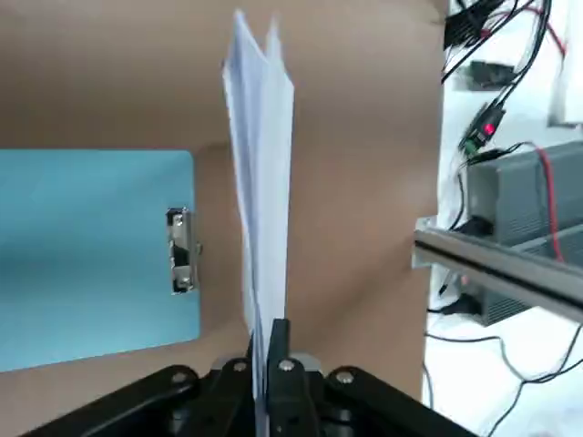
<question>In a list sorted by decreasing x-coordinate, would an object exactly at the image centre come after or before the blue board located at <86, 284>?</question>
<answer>Before</answer>
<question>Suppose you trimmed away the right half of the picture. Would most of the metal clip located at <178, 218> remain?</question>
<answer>Yes</answer>
